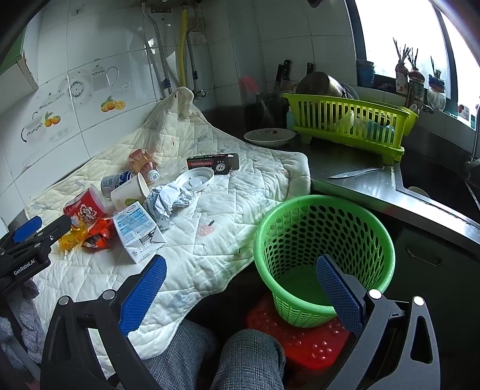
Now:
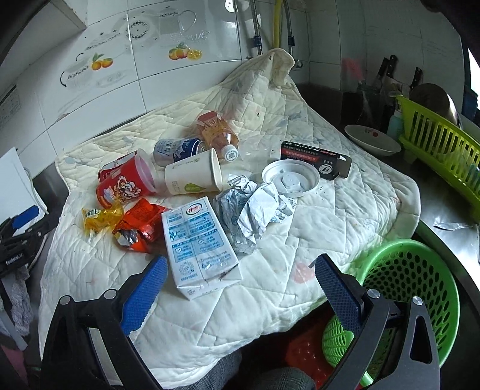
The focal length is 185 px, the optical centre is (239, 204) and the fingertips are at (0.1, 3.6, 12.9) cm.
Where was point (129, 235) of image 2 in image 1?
[93, 239]
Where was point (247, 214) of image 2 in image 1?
[160, 200]
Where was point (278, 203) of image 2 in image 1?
[180, 192]
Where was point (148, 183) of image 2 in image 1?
[101, 206]
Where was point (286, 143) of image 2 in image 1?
[189, 158]
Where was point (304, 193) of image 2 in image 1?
[203, 186]
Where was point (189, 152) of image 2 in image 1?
[125, 180]
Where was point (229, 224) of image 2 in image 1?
[152, 212]
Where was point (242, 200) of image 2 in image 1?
[156, 195]
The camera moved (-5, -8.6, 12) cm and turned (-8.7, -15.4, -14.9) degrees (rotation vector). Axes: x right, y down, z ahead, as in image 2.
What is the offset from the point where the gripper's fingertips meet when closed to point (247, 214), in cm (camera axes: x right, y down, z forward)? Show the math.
Same point in image 1: (160, 200)
Lens distortion: small
Corrected for the turn = (160, 200) rotated by (8.7, 15.4, 14.9) degrees = (219, 160)
Parallax in y = 160 - 214 = -54 px
Pixels from centre = 160 - 204 = -44 px
Depth = (focal length * move down - pixels from centre * move ahead) / parallax = (185 * (-8.6) - (-44) * 12) / (-54) = (-1591 - (-528)) / (-54) = -1063 / (-54) = 19.7 cm
Right of the camera = (x - centre x) * depth / focal length = (247 - 239) * 19.7 / 185 = 0.9 cm
Down from the camera = (y - centre y) * depth / focal length = (214 - 204) * 19.7 / 185 = 1.1 cm
Offset = (right, down, depth) - fingertips = (0.9, 1.1, 19.7) - (0.1, 3.6, 12.9) = (0.8, -2.5, 6.8) cm
Between the fingers? no
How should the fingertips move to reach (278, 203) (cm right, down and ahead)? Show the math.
Same point in image 1: (180, 192)
Lens distortion: small
Corrected for the turn = (180, 192) rotated by (8.7, 15.4, 14.9) degrees = (239, 156)
Parallax in y = 156 - 203 = -47 px
Pixels from centre = 156 - 204 = -48 px
Depth = (focal length * move down - pixels from centre * move ahead) / parallax = (185 * (-8.6) - (-48) * 12) / (-47) = (-1591 - (-576)) / (-47) = -1015 / (-47) = 21.6 cm
Right of the camera = (x - centre x) * depth / focal length = (278 - 239) * 21.6 / 185 = 4.6 cm
Down from the camera = (y - centre y) * depth / focal length = (203 - 204) * 21.6 / 185 = -0.1 cm
Offset = (right, down, depth) - fingertips = (4.6, -0.1, 21.6) - (0.1, 3.6, 12.9) = (4.5, -3.7, 8.7) cm
Between the fingers? no
